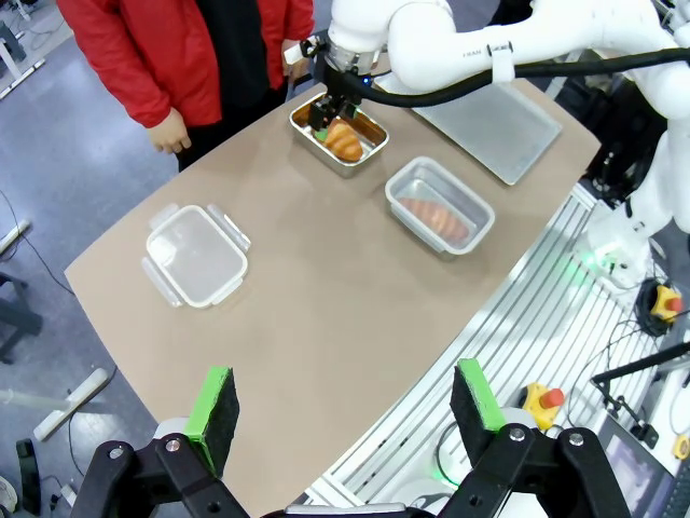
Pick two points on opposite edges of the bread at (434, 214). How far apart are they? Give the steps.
Actual size ≈ 11.8 cm
Endpoints: (416, 199), (463, 239)
Size in the image = √((463 − 416)² + (239 − 199)²) = 62 px
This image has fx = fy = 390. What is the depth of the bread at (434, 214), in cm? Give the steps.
Distance from the camera = focal length × actual size / size in the image = 390 × 11.8 / 62 = 74.2 cm
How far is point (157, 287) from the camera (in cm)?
64.1
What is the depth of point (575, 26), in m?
0.359
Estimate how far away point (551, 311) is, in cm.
83.3
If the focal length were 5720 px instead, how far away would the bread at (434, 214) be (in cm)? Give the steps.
Distance from the camera = focal length × actual size / size in the image = 5720 × 11.8 / 62 = 1088.6 cm
